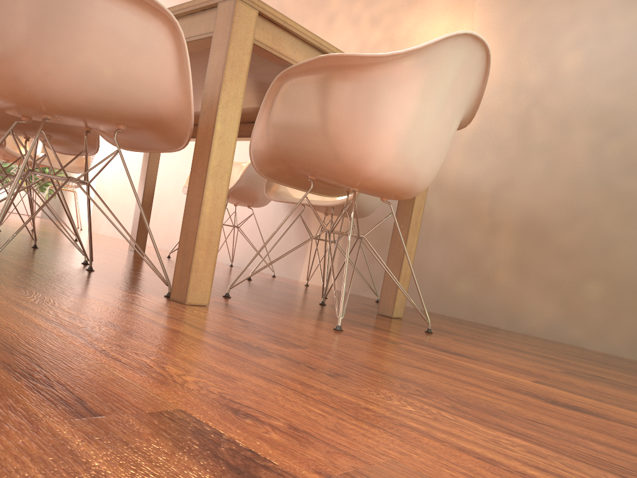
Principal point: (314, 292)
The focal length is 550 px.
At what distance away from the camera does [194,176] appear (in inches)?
56.6

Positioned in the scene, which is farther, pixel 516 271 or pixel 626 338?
pixel 516 271

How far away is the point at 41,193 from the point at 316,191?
7576 mm

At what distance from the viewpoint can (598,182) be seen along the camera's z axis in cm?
239

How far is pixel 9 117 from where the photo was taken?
1.82 metres

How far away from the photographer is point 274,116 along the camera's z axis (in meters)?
1.66

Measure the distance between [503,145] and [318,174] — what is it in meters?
1.39

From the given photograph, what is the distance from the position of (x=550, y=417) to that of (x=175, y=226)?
13.3 ft

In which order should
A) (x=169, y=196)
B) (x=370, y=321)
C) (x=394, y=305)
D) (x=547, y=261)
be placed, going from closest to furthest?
(x=370, y=321) < (x=394, y=305) < (x=547, y=261) < (x=169, y=196)

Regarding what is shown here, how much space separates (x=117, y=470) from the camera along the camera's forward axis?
1.39ft

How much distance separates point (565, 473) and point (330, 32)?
3.46 meters

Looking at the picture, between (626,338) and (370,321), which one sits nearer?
(370,321)

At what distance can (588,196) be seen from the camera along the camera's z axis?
2.41 meters

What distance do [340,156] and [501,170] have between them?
1.41 meters

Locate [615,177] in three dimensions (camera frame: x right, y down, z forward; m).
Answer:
(1.28, -0.49, 2.34)

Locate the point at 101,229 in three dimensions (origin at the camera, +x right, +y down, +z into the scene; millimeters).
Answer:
(-2098, -621, 5415)

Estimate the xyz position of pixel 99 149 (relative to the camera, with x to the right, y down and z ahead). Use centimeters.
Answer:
(-278, -185, 711)

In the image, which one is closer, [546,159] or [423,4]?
[546,159]

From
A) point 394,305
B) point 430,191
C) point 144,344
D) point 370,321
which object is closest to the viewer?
point 144,344

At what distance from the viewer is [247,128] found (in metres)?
2.80

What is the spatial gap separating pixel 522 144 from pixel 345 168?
1.42 meters

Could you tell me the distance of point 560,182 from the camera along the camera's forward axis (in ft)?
8.17

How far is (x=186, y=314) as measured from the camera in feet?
4.16
